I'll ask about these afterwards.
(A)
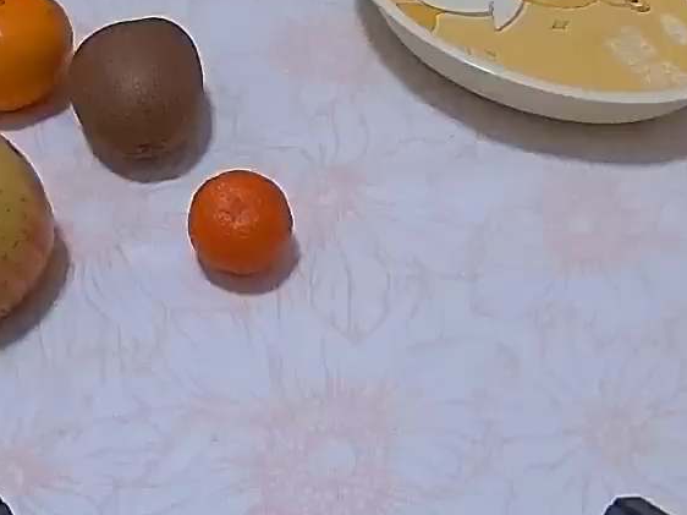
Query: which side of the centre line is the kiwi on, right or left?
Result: left
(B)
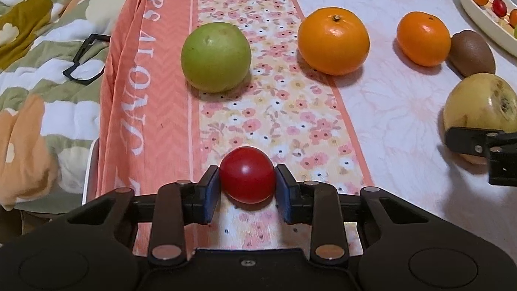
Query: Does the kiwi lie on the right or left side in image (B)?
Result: right
